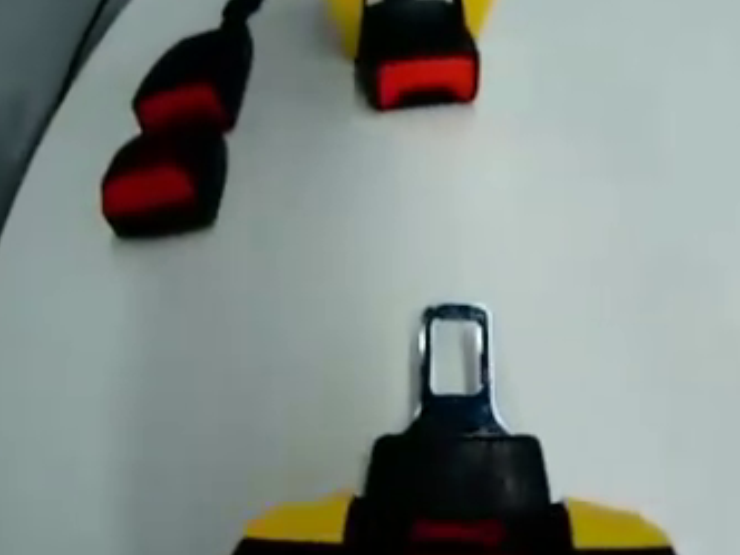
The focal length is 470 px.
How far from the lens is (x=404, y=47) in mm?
190

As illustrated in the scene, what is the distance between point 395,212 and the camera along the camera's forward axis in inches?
7.20

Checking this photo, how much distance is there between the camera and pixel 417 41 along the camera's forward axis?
191 mm

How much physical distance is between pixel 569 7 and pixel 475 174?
6.79 inches

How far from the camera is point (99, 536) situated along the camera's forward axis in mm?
133

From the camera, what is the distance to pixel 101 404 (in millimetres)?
157

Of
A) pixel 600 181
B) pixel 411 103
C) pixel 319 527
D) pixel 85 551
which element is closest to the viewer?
pixel 319 527

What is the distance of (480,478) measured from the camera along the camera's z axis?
0.370 feet

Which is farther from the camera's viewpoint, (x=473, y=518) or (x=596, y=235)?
(x=596, y=235)

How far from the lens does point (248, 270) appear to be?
17.7 cm

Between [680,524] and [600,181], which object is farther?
[600,181]

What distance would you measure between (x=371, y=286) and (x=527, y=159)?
0.290 feet

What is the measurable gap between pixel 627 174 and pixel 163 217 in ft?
0.644

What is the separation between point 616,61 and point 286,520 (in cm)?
27.2

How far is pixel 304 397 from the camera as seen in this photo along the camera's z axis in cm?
15.2

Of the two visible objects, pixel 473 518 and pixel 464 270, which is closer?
pixel 473 518

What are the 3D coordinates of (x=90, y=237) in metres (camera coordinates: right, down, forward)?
(-0.134, -0.020, 0.197)

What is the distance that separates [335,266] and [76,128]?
0.204 metres

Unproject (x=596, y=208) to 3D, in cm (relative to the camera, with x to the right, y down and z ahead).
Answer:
(9.1, -2.9, 17.6)

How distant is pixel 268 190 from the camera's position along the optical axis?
19.5 centimetres

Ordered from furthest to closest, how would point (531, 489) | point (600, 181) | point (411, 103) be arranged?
point (411, 103), point (600, 181), point (531, 489)

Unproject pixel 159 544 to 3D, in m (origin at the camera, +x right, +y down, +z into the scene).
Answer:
(-0.076, 0.089, 0.131)

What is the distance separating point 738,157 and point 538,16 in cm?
14.7
